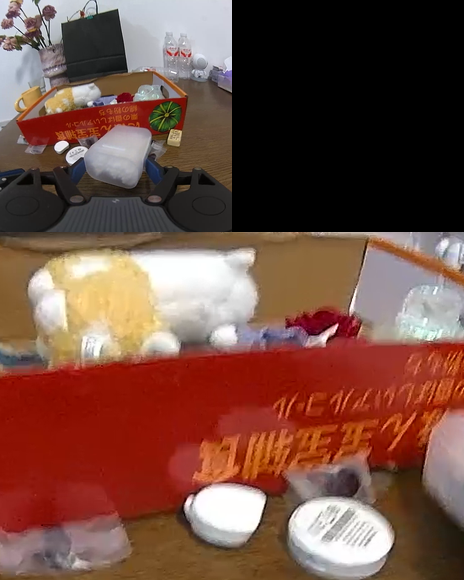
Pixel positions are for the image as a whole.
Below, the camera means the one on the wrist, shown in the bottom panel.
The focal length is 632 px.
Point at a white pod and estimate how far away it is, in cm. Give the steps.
Location: (223, 512)
Edges: (185, 500), (259, 525)
Size in pixels = √((259 - 185)² + (525 - 500)²) = 78 px
Real size ≈ 3.0 cm
Distance from the camera = focal length · real size / size in pixels = 632 · 3.0 / 78 = 24.3 cm
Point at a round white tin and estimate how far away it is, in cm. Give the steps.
Location: (341, 537)
Edges: (286, 527), (391, 550)
Size in pixels = √((391 - 286)² + (550 - 527)²) = 107 px
Real size ≈ 4.1 cm
Distance from the camera = focal length · real size / size in pixels = 632 · 4.1 / 107 = 24.2 cm
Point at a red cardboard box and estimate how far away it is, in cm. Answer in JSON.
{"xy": [135, 427], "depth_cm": 22.7}
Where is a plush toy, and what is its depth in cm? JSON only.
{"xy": [135, 305], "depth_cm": 26.9}
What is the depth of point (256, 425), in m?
0.247
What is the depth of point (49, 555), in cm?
22.0
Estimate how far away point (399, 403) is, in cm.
27.1
